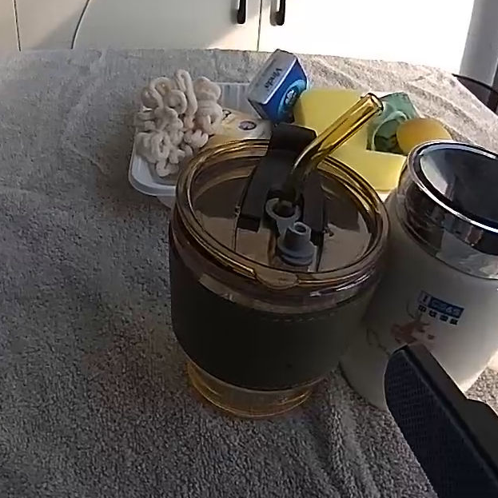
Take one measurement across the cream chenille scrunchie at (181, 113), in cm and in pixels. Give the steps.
Actual size ≈ 7.9 cm
Edges: (138, 153), (209, 80)
Size in the image = √((209 - 138)² + (153 - 80)²) = 102 px
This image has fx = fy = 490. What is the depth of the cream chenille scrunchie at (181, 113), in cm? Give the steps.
Depth = focal length × actual size / size in the image = 490 × 7.9 / 102 = 38.0 cm
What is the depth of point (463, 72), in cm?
76.4
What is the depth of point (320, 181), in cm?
20.6
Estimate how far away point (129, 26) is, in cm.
72.3
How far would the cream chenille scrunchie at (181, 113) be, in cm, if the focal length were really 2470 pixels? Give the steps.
Depth = focal length × actual size / size in the image = 2470 × 7.9 / 102 = 191.3 cm
